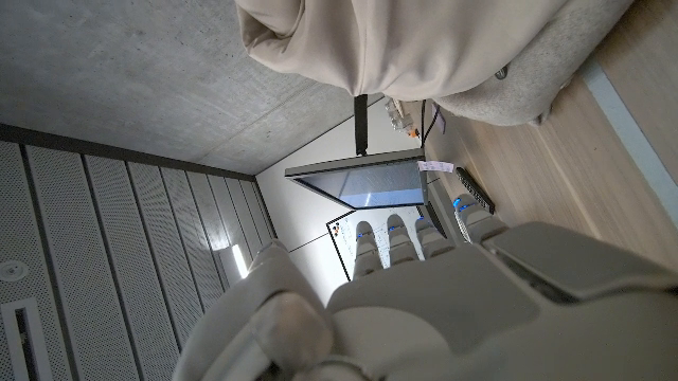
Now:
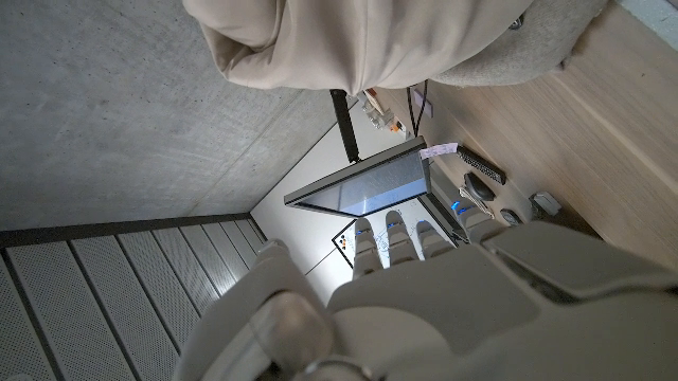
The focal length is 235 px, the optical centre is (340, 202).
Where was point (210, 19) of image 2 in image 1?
[243, 2]
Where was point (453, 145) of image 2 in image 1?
[450, 165]
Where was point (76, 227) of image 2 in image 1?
[92, 143]
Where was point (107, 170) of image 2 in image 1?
[130, 99]
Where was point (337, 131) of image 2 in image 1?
[353, 122]
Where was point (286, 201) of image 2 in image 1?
[287, 173]
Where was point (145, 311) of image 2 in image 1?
[139, 239]
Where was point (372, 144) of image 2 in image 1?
[388, 142]
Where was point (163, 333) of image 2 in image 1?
[151, 264]
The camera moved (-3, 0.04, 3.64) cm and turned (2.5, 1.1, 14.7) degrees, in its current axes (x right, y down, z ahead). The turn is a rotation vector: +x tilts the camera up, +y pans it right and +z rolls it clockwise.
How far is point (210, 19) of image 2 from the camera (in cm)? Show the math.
Match in image 1: (243, 2)
Lens distortion: small, but non-square pixels can throw off triangulation
Depth by eye ≈ 17.4 cm
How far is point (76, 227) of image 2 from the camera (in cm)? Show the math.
Match in image 1: (92, 143)
Lens distortion: small
Without the rotation = (92, 143) rotated by (-2.5, -1.1, -14.7) degrees = (78, 219)
Parallax in y = 219 − 227 = -8 px, too small to triangulate
Depth by eye ≈ 125.6 cm
